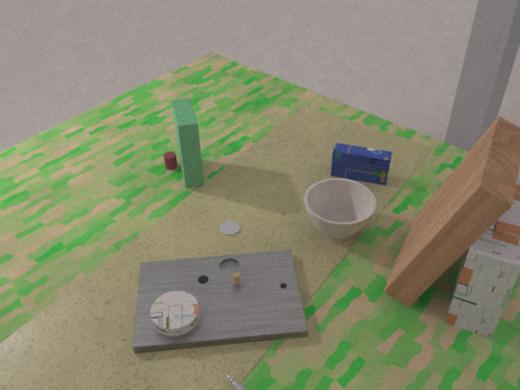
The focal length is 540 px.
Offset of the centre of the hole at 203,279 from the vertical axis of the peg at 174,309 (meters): 0.05
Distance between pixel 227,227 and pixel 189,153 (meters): 0.11
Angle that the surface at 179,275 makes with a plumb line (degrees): 90
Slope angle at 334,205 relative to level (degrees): 59
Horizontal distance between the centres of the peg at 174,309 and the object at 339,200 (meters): 0.22
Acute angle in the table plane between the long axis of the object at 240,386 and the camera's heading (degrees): 40
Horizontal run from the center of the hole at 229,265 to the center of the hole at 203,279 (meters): 0.03
